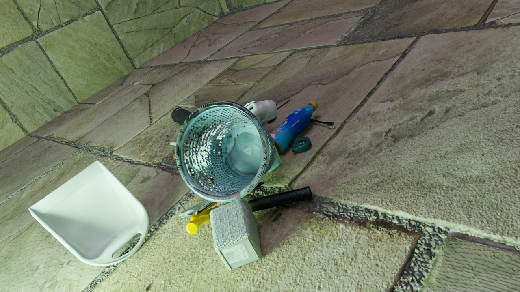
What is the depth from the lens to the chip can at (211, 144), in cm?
105.7
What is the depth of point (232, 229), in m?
0.756
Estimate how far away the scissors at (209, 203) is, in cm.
95.5
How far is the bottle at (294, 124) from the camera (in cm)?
113.2
